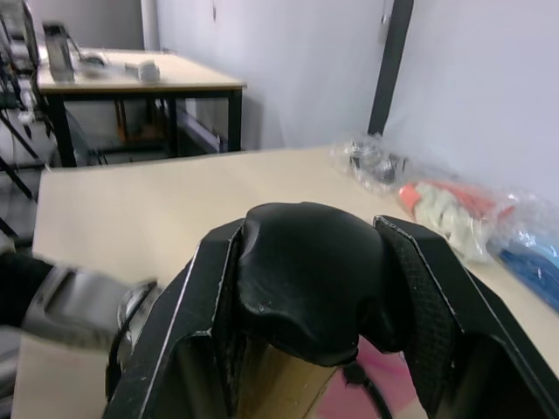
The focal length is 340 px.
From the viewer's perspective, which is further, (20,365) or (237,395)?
(20,365)

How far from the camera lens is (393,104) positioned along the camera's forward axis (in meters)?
1.074

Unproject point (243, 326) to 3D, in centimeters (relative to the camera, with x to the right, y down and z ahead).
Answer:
(-0.7, 2.3, 6.5)

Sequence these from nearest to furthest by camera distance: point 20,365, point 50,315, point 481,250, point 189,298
point 189,298 < point 50,315 < point 20,365 < point 481,250

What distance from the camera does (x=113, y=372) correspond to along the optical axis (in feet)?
0.914

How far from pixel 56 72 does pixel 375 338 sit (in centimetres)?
167.6

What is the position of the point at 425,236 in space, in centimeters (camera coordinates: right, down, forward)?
(3.2, 0.6, 7.5)

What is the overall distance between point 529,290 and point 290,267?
1.955 feet

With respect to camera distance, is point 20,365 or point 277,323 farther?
point 20,365

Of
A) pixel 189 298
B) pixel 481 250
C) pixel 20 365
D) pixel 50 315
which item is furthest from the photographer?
pixel 481 250

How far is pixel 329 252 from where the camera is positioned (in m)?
0.072

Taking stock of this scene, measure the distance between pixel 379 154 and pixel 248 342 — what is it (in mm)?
786

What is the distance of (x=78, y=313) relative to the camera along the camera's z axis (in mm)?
286

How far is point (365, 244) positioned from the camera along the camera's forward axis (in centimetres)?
7.8

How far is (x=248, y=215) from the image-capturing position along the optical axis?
0.085m

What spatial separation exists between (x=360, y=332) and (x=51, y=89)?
1.549 m

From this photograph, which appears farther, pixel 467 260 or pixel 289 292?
pixel 467 260

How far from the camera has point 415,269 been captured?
70 millimetres

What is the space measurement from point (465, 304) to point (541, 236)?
62.9 cm

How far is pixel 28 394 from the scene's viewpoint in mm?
321

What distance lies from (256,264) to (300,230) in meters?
0.013

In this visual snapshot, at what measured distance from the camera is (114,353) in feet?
0.915

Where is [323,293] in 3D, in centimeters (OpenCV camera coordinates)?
(0.8, 1.7, 6.5)
